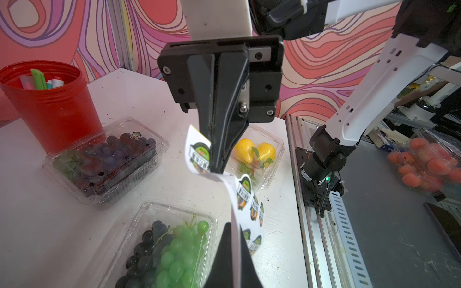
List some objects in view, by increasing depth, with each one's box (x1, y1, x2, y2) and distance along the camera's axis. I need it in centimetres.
1. clear plastic grape container: [99, 201, 216, 288]; 23.9 cm
2. clear plastic grape container: [43, 117, 169, 205]; 28.1 cm
3. red plastic bucket: [0, 61, 102, 153]; 29.1 cm
4. yellow fruit: [257, 143, 276, 167]; 41.0 cm
5. orange fruit: [402, 172, 422, 187]; 52.5 cm
6. orange fruit: [409, 138, 429, 151]; 54.0 cm
7. orange fruit: [397, 164, 417, 175]; 55.0 cm
8. orange fruit: [400, 151, 414, 164]; 55.8 cm
9. orange fruit: [388, 151, 402, 164]; 59.9 cm

